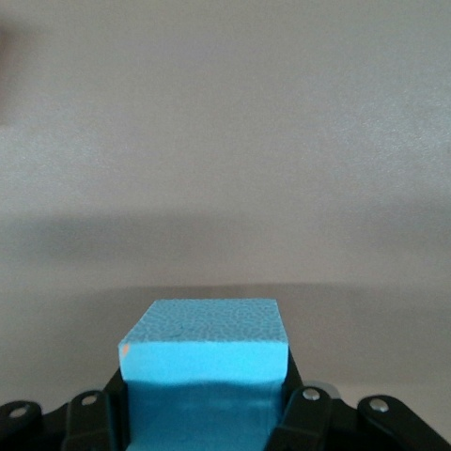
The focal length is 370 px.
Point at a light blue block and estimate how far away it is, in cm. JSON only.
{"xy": [205, 362], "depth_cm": 11.9}
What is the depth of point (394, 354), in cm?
23.1
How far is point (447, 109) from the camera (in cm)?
21.2
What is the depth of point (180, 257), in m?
0.23
